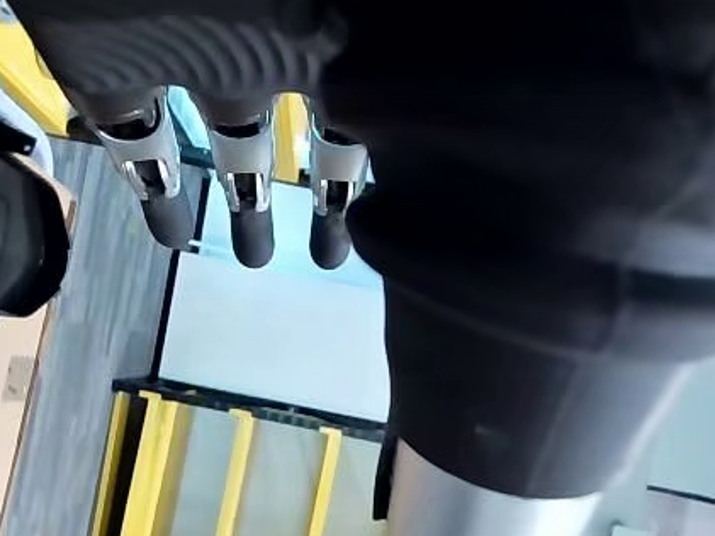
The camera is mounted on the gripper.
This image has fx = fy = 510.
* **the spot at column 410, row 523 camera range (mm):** 87
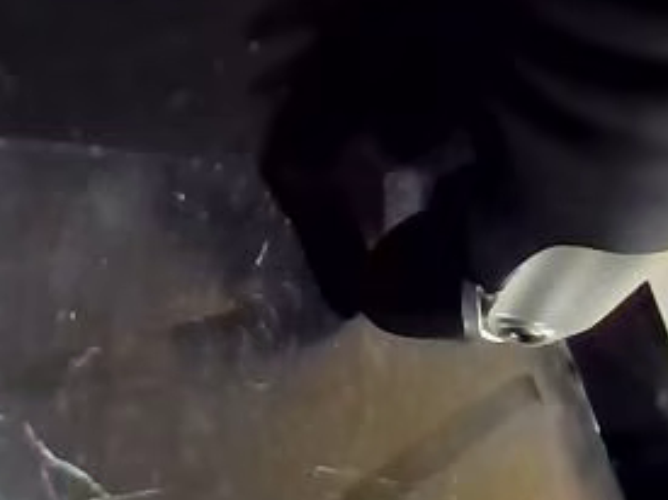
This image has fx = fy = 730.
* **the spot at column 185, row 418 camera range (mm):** 97
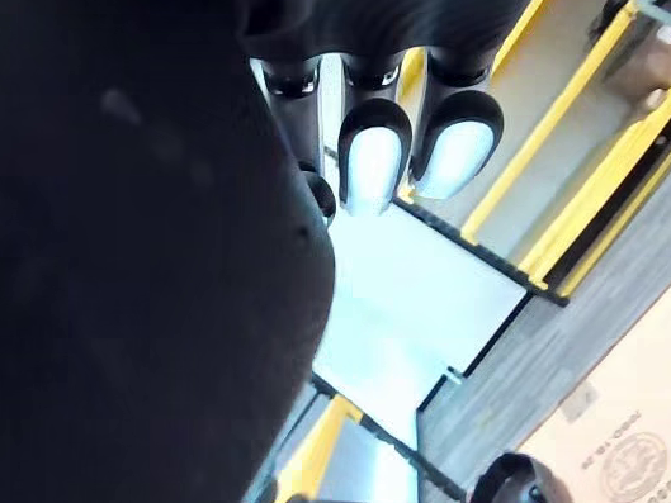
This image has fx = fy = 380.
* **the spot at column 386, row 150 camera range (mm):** 102
